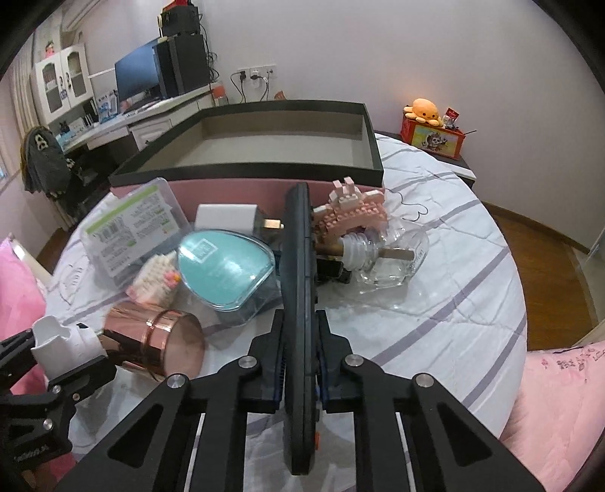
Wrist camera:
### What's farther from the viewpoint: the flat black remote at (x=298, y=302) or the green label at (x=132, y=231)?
the green label

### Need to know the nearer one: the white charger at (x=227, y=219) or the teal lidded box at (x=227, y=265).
the teal lidded box

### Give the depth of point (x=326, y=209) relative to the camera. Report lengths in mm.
~144 millimetres

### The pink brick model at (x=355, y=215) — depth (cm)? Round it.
~14 centimetres

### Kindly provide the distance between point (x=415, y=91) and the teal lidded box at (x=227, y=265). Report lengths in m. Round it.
~1.41 metres

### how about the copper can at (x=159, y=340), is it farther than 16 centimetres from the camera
no

